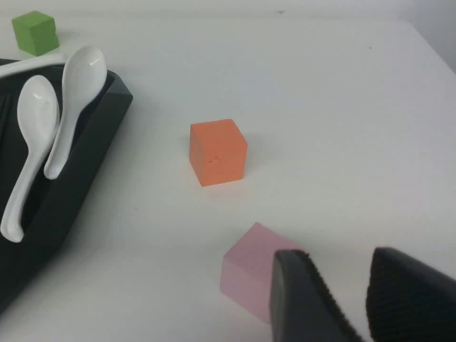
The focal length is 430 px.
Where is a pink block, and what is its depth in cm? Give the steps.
Location: (245, 279)
Edge pixels: (239, 303), (277, 235)
Size in the image = sqrt((277 - 239)**2 + (303 - 235)**2) = 78 px
Physical size ~ 4.4 cm
Distance = focal length * physical size / size in the image = 430 * 4.4 / 78 = 24.3 cm
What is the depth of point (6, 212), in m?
0.281
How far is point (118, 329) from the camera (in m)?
0.237
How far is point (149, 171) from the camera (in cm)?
33.4
